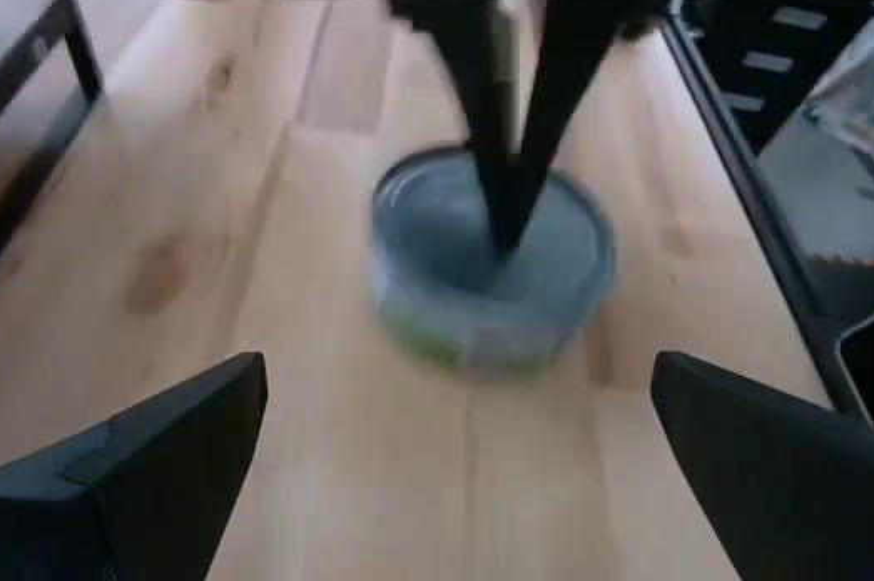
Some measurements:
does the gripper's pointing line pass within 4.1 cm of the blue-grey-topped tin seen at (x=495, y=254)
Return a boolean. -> True
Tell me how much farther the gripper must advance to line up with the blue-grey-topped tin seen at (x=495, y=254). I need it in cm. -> 7.7
